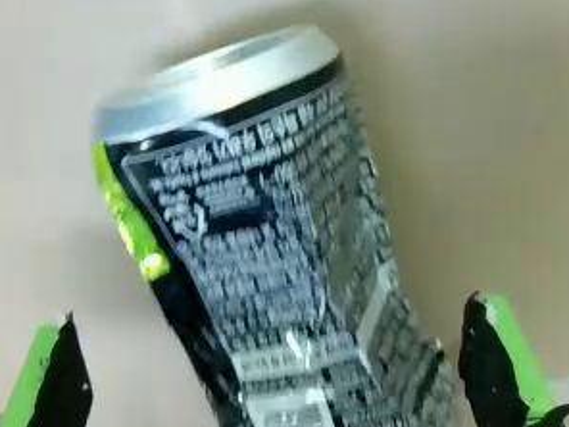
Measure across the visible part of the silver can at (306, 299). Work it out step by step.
Physical size ≈ 4.5 cm
Edge pixels: (183, 343), (397, 268)
Apparent size = √((397 − 183)² + (343 − 268)²) = 227 px
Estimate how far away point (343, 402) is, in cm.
13.1
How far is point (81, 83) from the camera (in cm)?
16.5
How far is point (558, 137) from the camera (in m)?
0.150
